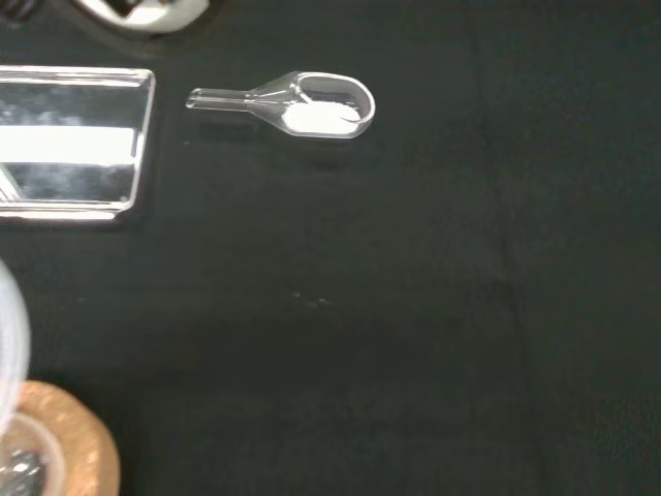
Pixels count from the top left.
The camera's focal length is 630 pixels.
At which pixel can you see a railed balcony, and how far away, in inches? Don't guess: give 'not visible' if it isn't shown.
not visible

What's the depth of the weighing funnel in this frame? Round it. Don't guess: give 'not visible' if it isn't shown.
Approx. 14 inches.

What depth would a depth sensor at the camera report for point column 122, row 231? Round it.
Approx. 13 inches.

What's the z-distance of point column 640, row 314 from the camera? Round it.
Approx. 13 inches.

